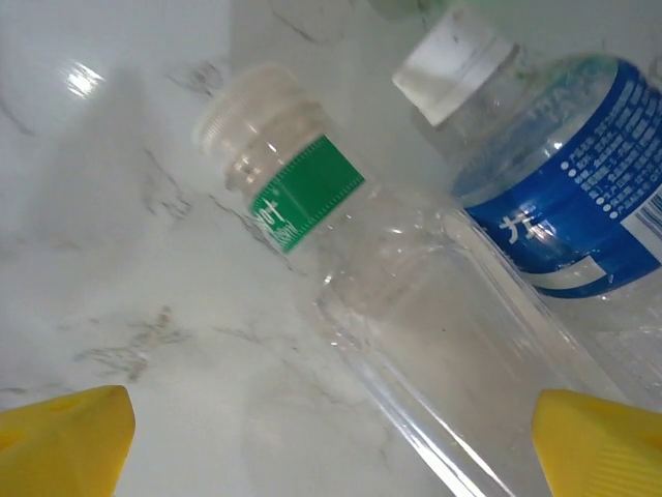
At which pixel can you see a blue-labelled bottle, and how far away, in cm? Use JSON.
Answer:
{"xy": [560, 198], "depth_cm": 10.4}

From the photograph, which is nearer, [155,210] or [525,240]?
[525,240]

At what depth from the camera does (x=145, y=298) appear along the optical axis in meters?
0.156

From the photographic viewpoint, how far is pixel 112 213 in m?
0.151

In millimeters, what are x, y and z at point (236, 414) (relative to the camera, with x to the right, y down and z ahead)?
(-38, 66, 164)

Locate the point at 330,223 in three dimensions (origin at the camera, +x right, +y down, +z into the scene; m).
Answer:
(0.000, -0.008, 0.116)

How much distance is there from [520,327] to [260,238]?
9.5 centimetres

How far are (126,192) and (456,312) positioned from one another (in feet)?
0.405

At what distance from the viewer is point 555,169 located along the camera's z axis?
102 millimetres

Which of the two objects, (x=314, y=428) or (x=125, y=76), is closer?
(x=125, y=76)

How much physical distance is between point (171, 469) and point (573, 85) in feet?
0.635

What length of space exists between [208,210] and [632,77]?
13.6cm

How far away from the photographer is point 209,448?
0.539 feet

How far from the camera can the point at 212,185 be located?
0.153 meters

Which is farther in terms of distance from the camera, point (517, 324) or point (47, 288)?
point (47, 288)

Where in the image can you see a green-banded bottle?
(341, 238)

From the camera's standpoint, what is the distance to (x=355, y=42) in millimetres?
152

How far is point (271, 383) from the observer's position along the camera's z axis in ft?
0.537

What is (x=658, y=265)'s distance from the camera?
105mm
